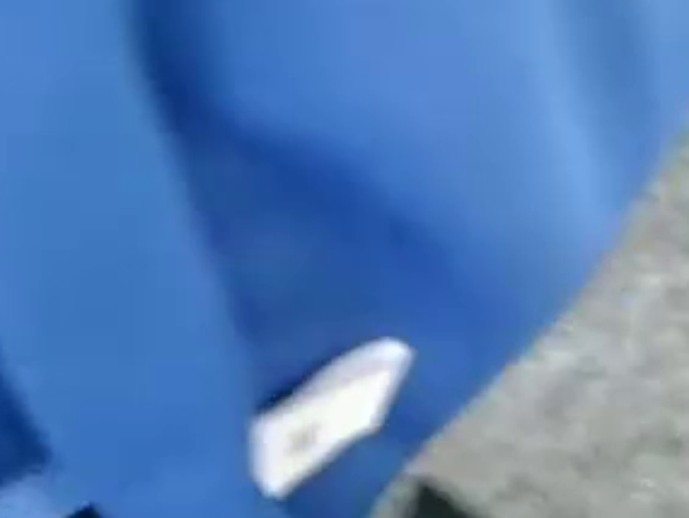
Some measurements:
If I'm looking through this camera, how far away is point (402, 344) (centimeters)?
11.5 cm.
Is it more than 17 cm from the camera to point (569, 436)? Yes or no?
No.
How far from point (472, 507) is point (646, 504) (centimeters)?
2.2 cm.
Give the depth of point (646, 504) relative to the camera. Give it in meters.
0.139 m.
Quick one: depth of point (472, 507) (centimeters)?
13.5 cm.
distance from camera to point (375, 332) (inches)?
4.5 in.
